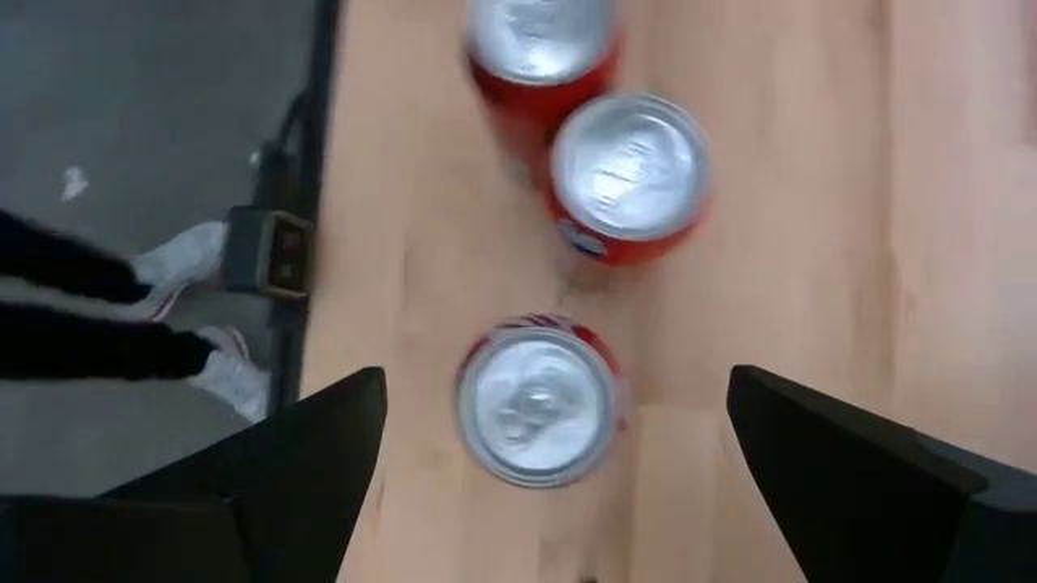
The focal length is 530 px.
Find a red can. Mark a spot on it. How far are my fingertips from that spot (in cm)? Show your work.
Where the fingertips would meet: pixel (564, 384), depth ≈ 10.9 cm
Red can: pixel (541, 47), depth ≈ 19.5 cm
Ahead = object depth − fingertip depth = 19.5 − 10.9 = 8.6 cm
Right of the fingertips ≈ 0.0 cm
Down from the fingertips ≈ -11.1 cm
Straight-line distance = √(ahead² + right² + down²) = √(8.6² + 0.0² + (-11.1)²) = 14.0 cm
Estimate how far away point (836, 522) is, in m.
0.076
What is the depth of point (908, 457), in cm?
6.6
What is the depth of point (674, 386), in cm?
29.5
